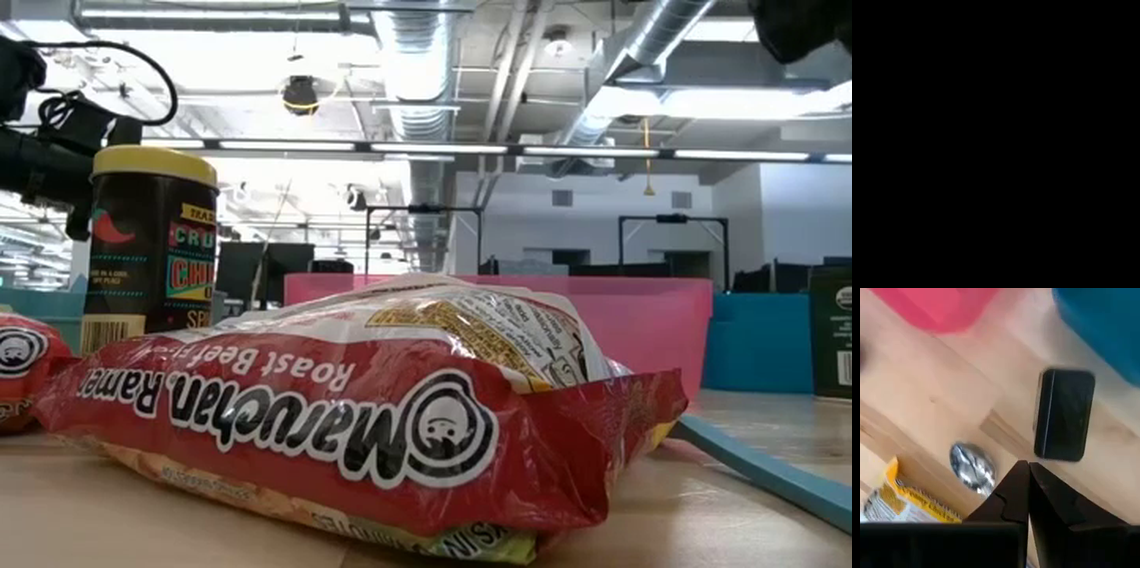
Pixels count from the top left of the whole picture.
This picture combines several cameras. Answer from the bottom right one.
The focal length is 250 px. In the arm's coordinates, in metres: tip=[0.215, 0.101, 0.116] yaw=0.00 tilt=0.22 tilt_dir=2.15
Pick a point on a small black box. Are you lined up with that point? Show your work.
Small black box: pixel (1065, 414)
Going straight down, the gripper lands at: (1032, 443)
Gap right in the image ~ 0.020 m
Gap up in the image ~ 0.020 m
Image right, in the arm's axes = (cos(yaw), sin(yaw)) = (cos(0.00), sin(0.00)) = (1.000, 0.000)
Image up, in the arm's axes = (-sin(yaw), cos(yaw)) = (0.000, 1.000)
Move = gap right * image right + gap up * image up = 0.020 * (1.000, 0.000) + 0.020 * (0.000, 1.000) = (0.020, 0.020) m
New position = tip + move = (0.215, 0.101) + (0.020, 0.020) = (0.235, 0.121) m
Length of the move = sqrt(0.020**2 + 0.020**2) = 0.028 m
Lined up (within 0.02 m)? 0.028 >= 0.02, so no
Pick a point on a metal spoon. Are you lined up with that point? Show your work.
Metal spoon: pixel (973, 466)
Going straight down, the gripper lands at: (1032, 443)
Gap right in the image ~ -0.056 m
Gap up in the image ~ -0.039 m
Image right, in the arm's axes = (cos(yaw), sin(yaw)) = (cos(0.00), sin(0.00)) = (1.000, 0.000)
Image up, in the arm's axes = (-sin(yaw), cos(yaw)) = (0.000, 1.000)
Move = gap right * image right + gap up * image up = -0.056 * (1.000, 0.000) + (-0.039) * (0.000, 1.000) = (-0.056, -0.039) m
New position = tip + move = (0.215, 0.101) + (-0.056, -0.039) = (0.159, 0.062) m
Length of the move = sqrt((-0.056)**2 + (-0.039)**2) = 0.068 m
Lined up (within 0.02 m)? 0.068 >= 0.02, so no
